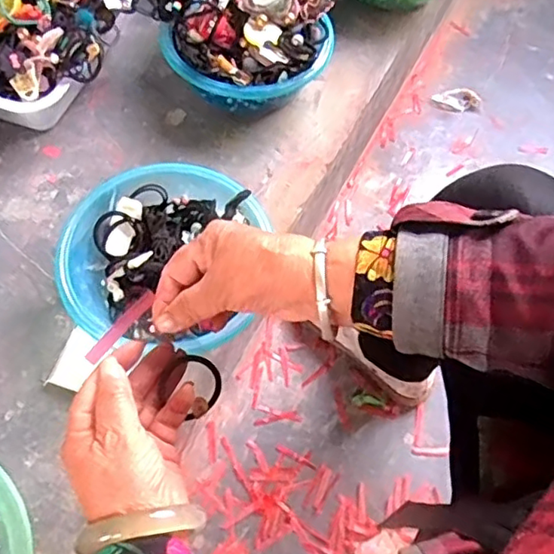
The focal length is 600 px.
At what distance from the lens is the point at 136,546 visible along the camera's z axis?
12.60 inches

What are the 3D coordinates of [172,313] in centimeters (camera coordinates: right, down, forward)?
(-6.8, 2.4, 39.0)

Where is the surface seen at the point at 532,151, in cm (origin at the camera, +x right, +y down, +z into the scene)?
(45.9, -22.7, 107.7)

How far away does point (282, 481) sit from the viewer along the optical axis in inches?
30.46

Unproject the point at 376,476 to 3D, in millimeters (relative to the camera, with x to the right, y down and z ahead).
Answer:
(130, 260, 788)

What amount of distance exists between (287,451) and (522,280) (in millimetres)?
527

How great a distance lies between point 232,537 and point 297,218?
15.90 inches

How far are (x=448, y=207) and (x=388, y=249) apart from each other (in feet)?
0.164

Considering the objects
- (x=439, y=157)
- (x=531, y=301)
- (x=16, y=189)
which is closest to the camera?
(x=531, y=301)

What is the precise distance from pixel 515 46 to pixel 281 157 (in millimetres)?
690

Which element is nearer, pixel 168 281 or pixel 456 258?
pixel 456 258

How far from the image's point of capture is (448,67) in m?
1.152

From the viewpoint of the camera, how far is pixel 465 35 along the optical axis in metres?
1.207

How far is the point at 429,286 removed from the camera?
34.2 cm

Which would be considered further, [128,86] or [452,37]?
[452,37]

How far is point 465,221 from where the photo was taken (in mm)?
355

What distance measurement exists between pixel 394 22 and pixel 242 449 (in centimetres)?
67.9

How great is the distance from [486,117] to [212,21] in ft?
1.916

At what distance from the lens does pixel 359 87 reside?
2.789 feet

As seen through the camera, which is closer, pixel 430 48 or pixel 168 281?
pixel 168 281

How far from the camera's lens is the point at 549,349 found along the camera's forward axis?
0.336 metres

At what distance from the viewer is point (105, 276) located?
664mm

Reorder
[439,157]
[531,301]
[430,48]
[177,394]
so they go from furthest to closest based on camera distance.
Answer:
[430,48]
[439,157]
[177,394]
[531,301]
